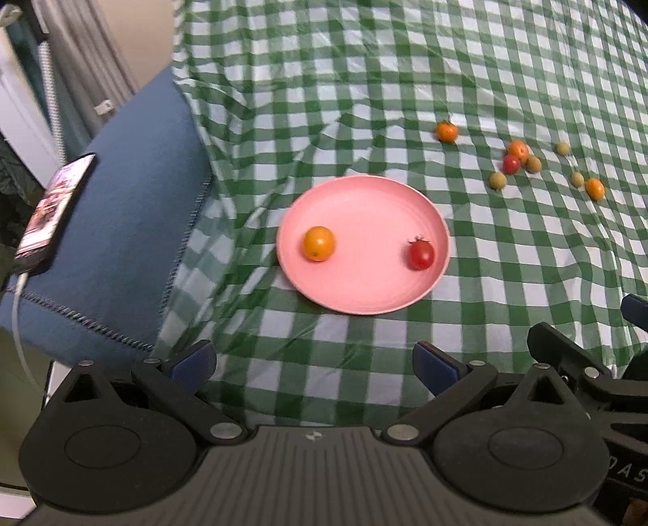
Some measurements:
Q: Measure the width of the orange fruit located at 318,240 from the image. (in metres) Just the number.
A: 0.035
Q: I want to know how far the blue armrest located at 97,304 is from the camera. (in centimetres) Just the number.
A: 21.6
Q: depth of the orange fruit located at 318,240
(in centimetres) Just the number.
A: 32.8
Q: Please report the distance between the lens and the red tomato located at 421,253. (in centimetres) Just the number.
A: 31.6
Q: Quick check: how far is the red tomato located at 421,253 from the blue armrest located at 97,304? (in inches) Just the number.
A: 13.0
